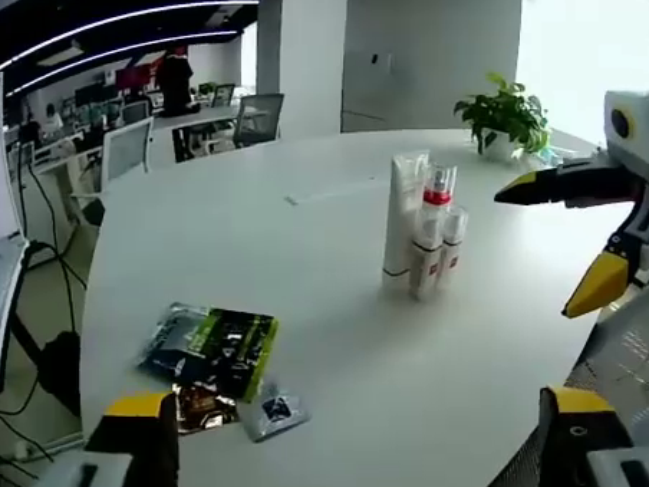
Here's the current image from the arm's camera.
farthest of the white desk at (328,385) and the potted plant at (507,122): the potted plant
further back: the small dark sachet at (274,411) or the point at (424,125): the point at (424,125)
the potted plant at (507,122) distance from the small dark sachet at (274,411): 1141mm
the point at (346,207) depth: 618mm
